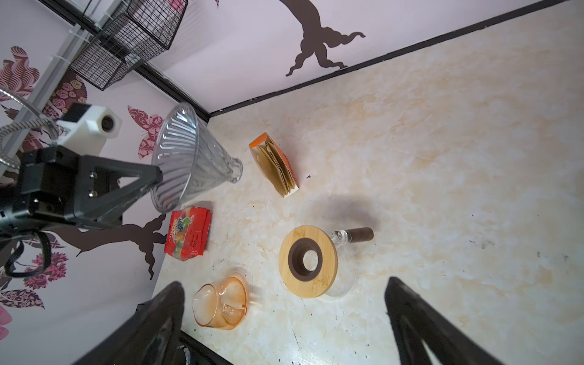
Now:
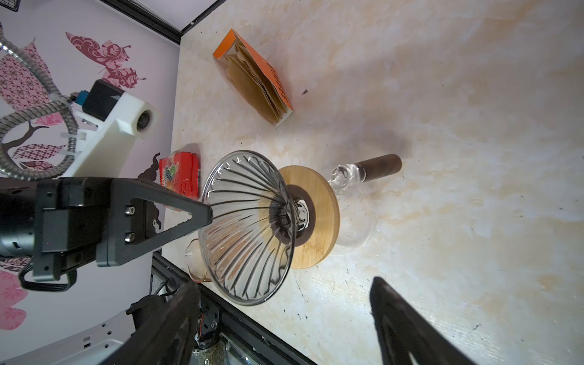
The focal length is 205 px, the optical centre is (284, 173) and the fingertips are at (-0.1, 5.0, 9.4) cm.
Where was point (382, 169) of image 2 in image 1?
[361, 236]
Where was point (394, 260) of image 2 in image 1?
[371, 307]
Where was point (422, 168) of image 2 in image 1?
[387, 239]
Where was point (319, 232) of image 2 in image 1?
[324, 271]
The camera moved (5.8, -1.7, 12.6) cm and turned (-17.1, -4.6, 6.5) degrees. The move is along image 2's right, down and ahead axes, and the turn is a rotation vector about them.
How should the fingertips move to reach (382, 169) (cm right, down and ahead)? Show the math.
Match in image 1: (361, 236)
Lens distortion: small
With the camera's turn undone = (361, 236) rotated by (17.1, 4.6, -6.5) degrees = (380, 164)
Shift in y = 164 − 169 = -5 px, too small to triangulate
Depth ≈ 21.9 cm
Right of the camera = (x − centre x) × depth ÷ focal length = (382 − 284) × 21.9 ÷ 205 = 10.5 cm
Down from the camera = (y − centre y) × depth ÷ focal length = (169 − 173) × 21.9 ÷ 205 = -0.4 cm
Offset = (right, down, depth) − fingertips = (10.5, -0.4, 21.9) − (-0.1, 5.0, 9.4) = (10.6, -5.4, 12.5) cm
Would closing now pinch that exact spot? no
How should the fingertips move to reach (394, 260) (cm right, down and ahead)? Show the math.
Match in image 1: (371, 307)
Lens distortion: small, but non-square pixels can throw off triangulation
Depth ≈ 26.0 cm
Right of the camera ≈ 14.1 cm
Down from the camera ≈ 10.4 cm
Offset = (right, down, depth) − fingertips = (14.1, 10.4, 26.0) − (-0.1, 5.0, 9.4) = (14.2, 5.4, 16.6) cm
Would closing now pinch that exact spot? no
